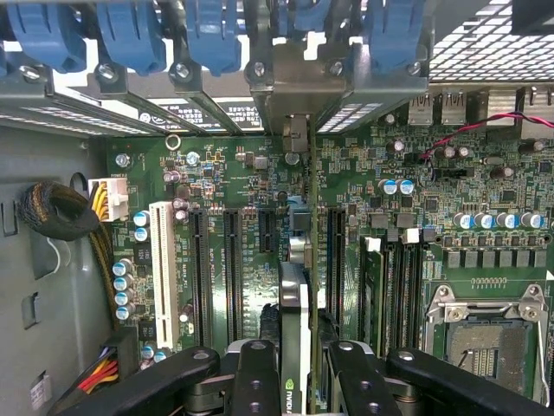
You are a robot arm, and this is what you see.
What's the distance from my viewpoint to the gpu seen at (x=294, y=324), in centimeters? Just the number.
12.6

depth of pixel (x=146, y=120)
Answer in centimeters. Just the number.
14.6

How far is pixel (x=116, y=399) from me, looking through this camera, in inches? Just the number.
3.1

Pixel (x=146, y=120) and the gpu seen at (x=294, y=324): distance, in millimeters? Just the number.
104

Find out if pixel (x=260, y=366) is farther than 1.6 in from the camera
yes

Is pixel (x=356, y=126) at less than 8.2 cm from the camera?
no

